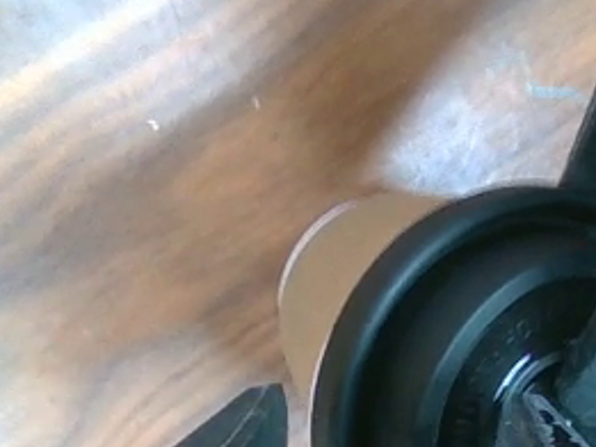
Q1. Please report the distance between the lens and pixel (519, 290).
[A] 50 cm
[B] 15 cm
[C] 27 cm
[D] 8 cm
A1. [B] 15 cm

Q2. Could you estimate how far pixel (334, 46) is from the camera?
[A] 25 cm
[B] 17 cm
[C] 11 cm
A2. [A] 25 cm

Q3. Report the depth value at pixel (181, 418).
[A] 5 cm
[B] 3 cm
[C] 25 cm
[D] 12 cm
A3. [C] 25 cm

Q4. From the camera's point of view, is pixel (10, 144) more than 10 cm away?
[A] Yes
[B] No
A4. [A] Yes

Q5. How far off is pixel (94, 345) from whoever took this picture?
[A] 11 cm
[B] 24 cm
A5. [B] 24 cm

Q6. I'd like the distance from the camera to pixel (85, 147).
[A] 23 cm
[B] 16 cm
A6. [A] 23 cm

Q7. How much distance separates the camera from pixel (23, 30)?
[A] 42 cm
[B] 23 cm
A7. [B] 23 cm

